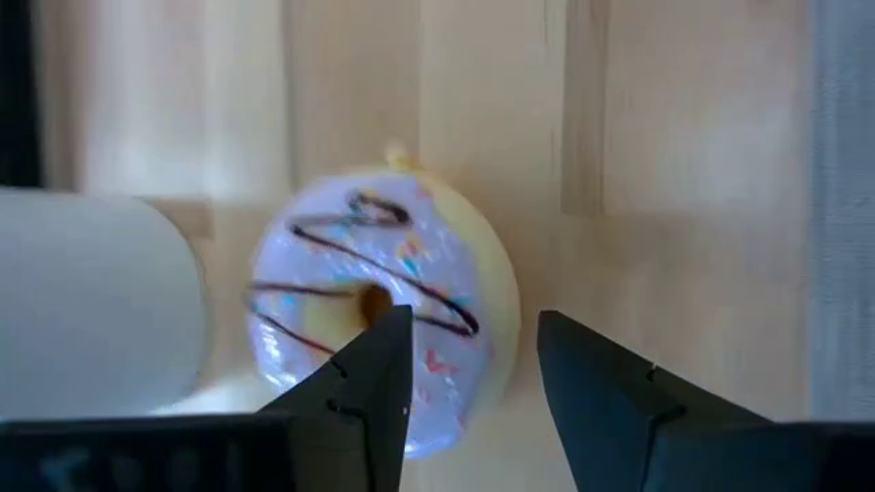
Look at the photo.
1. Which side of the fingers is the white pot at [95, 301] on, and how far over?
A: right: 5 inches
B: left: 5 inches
B: left: 5 inches
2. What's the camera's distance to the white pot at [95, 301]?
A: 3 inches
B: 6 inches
B: 6 inches
